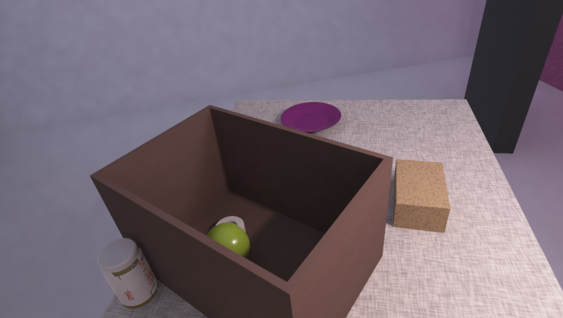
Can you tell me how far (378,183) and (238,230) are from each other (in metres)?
0.264

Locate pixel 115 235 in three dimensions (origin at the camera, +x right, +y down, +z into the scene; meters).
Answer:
(-0.932, 0.431, 1.965)

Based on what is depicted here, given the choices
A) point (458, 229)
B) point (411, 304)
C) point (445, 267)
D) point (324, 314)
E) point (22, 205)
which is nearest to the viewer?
point (324, 314)

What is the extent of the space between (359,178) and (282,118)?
52.5 cm

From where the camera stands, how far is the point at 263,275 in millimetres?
362

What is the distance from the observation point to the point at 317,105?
3.574 ft

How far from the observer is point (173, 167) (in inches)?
25.97

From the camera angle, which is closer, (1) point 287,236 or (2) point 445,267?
(2) point 445,267

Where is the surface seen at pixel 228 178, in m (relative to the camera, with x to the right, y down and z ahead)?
(-0.121, 0.044, 0.793)

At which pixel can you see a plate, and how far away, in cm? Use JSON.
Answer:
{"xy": [311, 116], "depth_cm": 106.0}

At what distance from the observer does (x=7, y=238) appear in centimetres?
203.0

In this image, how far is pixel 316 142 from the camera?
1.856 feet

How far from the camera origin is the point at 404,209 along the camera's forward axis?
2.131ft

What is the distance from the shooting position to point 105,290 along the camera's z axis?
1.673 m

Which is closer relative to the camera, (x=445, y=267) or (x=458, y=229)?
(x=445, y=267)

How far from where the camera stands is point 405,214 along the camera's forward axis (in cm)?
65.6

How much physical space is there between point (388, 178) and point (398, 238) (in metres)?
0.198

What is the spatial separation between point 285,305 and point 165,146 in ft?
1.267

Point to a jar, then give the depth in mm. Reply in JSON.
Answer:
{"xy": [128, 273], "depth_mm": 542}

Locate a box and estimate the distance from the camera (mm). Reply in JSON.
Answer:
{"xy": [420, 196], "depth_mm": 654}
